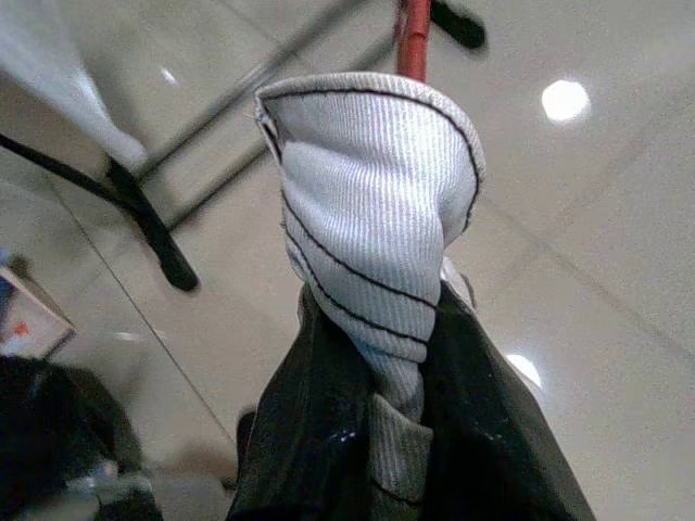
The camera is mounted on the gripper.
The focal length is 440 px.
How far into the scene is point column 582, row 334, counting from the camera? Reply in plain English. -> The depth of point column 582, row 334 is 24.7 inches.
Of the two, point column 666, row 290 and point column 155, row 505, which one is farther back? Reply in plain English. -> Measured from the camera, the farther of point column 666, row 290 and point column 155, row 505 is point column 666, row 290.
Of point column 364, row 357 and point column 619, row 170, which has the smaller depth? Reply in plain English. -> The nearer to the camera, of point column 364, row 357 and point column 619, row 170, is point column 364, row 357.
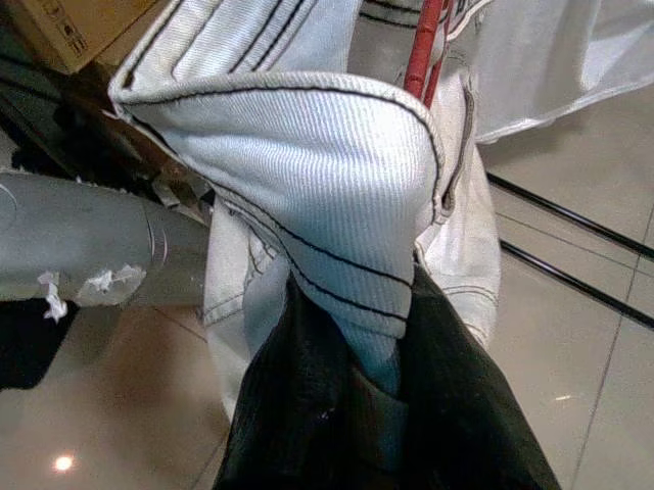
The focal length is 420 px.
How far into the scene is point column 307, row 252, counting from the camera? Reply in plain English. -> The depth of point column 307, row 252 is 2.5 inches.
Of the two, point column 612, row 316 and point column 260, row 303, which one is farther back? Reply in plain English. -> Measured from the camera, the farther of point column 612, row 316 and point column 260, row 303 is point column 612, row 316.
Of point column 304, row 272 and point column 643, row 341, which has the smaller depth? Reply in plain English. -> The nearer to the camera, of point column 304, row 272 and point column 643, row 341, is point column 304, row 272.
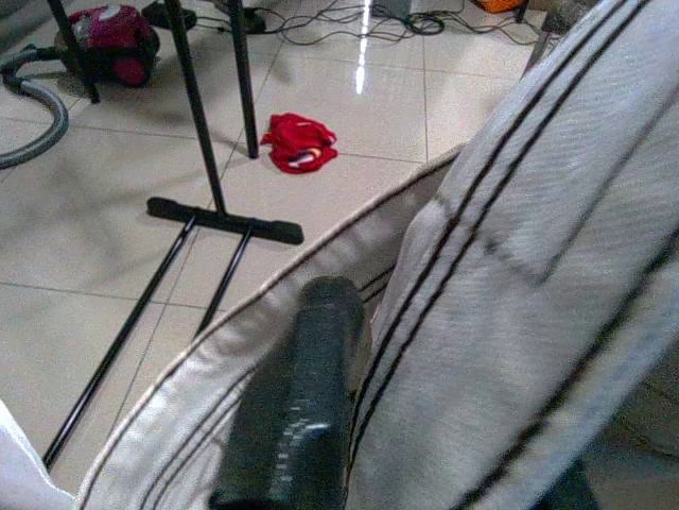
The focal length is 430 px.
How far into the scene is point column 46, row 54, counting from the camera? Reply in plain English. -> The depth of point column 46, row 54 is 47.6 inches.
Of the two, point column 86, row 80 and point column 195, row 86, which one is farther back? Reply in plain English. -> Measured from the camera, the farther of point column 86, row 80 and point column 195, row 86 is point column 86, row 80.
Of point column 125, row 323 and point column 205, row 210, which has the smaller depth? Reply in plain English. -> The nearer to the camera, of point column 125, row 323 and point column 205, row 210, is point column 125, row 323.
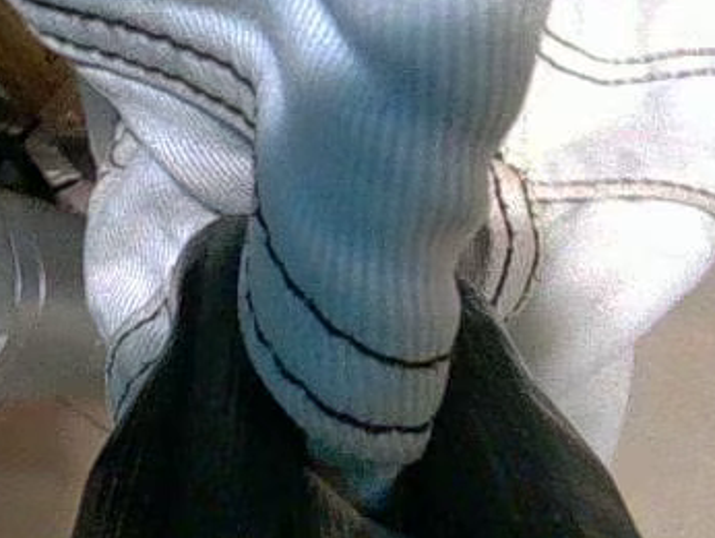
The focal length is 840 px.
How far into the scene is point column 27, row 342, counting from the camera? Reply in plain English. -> The depth of point column 27, row 342 is 13.6 inches.
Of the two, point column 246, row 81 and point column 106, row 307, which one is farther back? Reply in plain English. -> Measured from the camera, the farther of point column 246, row 81 and point column 106, row 307 is point column 106, row 307.
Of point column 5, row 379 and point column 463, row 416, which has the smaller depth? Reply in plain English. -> The nearer to the camera, of point column 5, row 379 and point column 463, row 416, is point column 463, row 416.
